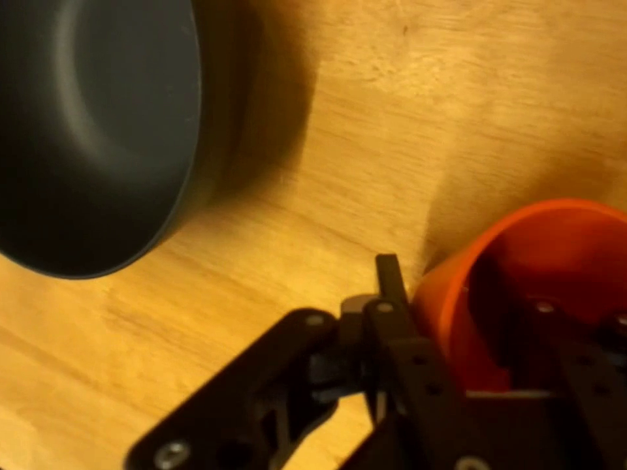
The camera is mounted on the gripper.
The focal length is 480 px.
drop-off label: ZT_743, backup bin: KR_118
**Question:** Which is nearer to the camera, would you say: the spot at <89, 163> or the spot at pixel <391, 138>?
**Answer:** The spot at pixel <391, 138>

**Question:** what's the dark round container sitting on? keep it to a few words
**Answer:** on a wooden surface

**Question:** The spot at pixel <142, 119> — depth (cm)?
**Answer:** 25.4 cm

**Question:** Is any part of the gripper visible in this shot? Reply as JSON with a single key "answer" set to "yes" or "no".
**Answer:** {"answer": "yes"}

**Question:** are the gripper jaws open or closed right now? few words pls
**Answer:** Open, around the cup's rim

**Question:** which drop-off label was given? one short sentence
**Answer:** The drop-off label is ZT_743.

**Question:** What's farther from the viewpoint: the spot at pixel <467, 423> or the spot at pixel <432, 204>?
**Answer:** The spot at pixel <432, 204>

